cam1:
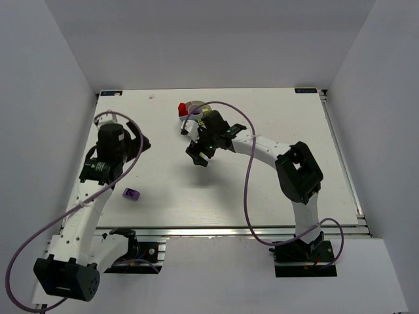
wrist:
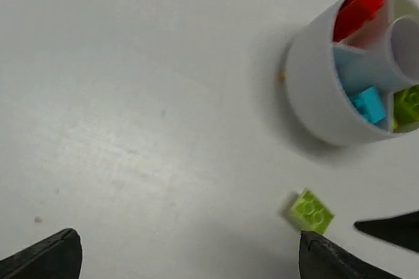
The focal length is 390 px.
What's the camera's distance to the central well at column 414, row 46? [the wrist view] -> About 37.6 cm
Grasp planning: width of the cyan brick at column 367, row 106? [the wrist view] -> About 2.5 cm
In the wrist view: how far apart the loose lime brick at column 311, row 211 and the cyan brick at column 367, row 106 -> About 12.0 cm
